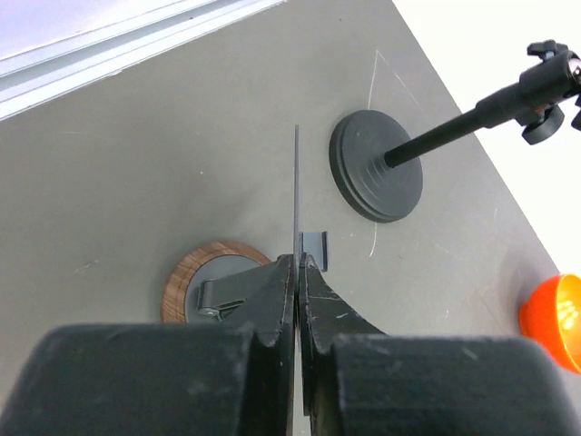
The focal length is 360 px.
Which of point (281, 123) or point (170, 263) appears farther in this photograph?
point (281, 123)

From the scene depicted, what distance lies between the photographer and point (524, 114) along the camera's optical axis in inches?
8.97

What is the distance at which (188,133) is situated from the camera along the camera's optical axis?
0.257 metres

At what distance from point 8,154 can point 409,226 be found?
12.85 inches

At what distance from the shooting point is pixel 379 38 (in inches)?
16.26

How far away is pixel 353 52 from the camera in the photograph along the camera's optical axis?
380mm

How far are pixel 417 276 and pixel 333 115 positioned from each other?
0.582ft

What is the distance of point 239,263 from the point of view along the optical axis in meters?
0.242

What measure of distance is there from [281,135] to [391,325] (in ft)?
0.636

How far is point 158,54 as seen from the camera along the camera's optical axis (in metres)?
0.259

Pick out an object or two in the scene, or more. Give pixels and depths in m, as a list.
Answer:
- wood-based stand (218,289): 0.207 m

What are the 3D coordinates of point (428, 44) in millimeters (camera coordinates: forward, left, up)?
(472, -178, 234)

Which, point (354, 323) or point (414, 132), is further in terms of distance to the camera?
point (414, 132)

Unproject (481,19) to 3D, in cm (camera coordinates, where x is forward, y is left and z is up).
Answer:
(42.2, -22.4, 23.9)

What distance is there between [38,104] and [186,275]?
0.444 feet

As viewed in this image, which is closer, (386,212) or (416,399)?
(416,399)

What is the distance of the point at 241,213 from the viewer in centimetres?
26.4

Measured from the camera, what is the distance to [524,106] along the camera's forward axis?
0.223 metres
